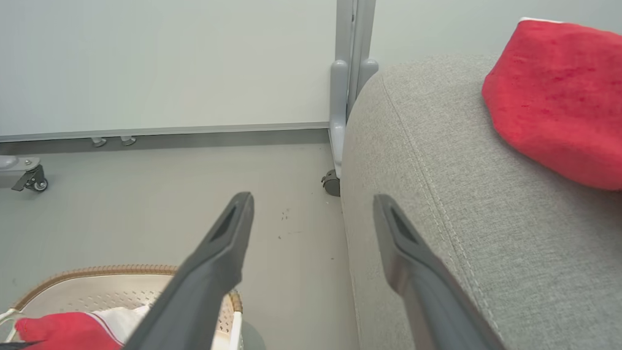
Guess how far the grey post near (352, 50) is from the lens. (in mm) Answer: 666 mm, roughly.
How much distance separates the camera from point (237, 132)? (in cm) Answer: 87.2 cm or so.
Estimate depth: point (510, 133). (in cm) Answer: About 24.0 cm from the camera.
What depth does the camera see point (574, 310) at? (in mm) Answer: That's 157 mm.
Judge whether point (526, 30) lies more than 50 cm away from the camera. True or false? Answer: False.
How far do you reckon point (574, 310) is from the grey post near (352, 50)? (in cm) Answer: I'd say 61.8 cm.
